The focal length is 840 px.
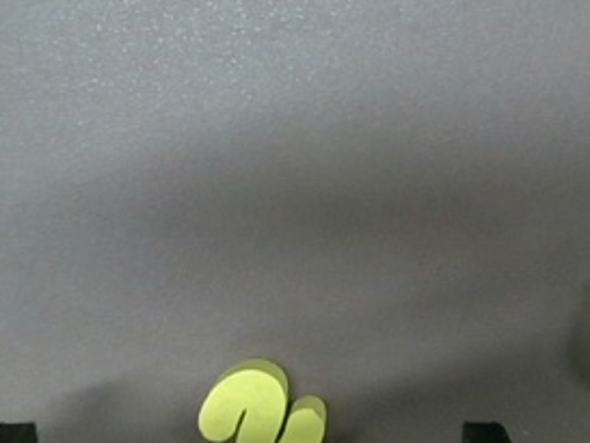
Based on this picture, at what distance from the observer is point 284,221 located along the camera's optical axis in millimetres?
176

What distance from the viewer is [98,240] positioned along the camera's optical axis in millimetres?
178

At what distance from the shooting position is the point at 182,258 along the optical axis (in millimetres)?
178

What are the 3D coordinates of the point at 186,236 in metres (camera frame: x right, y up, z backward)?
(-0.023, -0.003, -0.177)

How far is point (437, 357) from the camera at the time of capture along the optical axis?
17.9 cm

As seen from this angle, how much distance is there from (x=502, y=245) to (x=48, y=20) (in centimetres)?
10.5

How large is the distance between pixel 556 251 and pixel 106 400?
100 mm

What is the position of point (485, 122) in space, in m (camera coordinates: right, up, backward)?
(0.039, 0.020, -0.170)

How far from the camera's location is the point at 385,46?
0.553 feet

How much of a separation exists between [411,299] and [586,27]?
0.218 feet

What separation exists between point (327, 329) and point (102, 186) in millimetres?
56

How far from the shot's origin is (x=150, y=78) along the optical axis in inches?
6.77

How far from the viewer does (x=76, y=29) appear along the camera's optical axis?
0.17 metres

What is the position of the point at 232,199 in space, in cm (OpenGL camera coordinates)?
(-1.3, 0.5, -17.5)

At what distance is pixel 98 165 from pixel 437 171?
7.1 cm

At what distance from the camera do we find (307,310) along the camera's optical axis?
0.18m

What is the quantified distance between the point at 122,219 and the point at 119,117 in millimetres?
21

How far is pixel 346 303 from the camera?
0.18 metres
